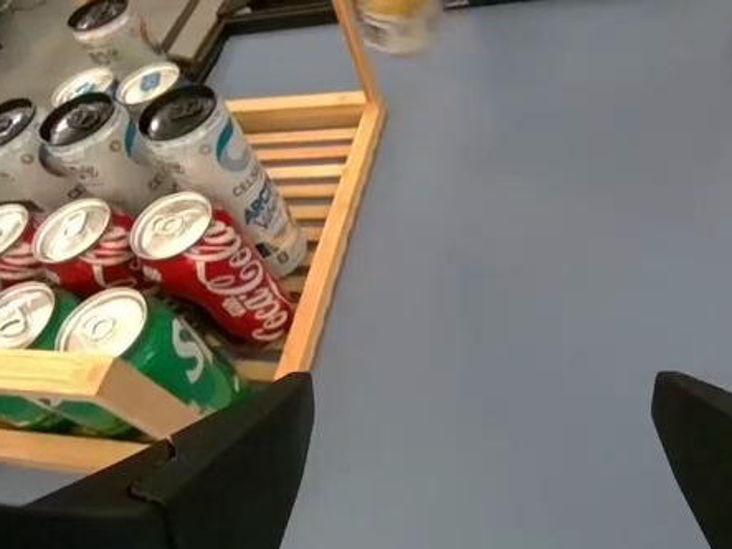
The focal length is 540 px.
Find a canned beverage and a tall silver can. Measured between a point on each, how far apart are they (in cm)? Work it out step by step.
Canned beverage: at (189, 126), depth ≈ 32.1 cm
Tall silver can: at (108, 27), depth ≈ 42.2 cm
Gap in the image plane ≈ 15.9 cm
Depth gap = 42.2 - 32.1 = 10.1 cm
Total distance = sqrt(gap in the image plane^2 + depth gap^2) = sqrt(15.9^2 + 10.1^2) = 18.8 cm
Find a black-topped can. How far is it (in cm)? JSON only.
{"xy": [5, 143], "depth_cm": 34.2}
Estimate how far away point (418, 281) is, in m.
0.422
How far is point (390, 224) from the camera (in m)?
0.462
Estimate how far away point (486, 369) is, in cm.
37.0
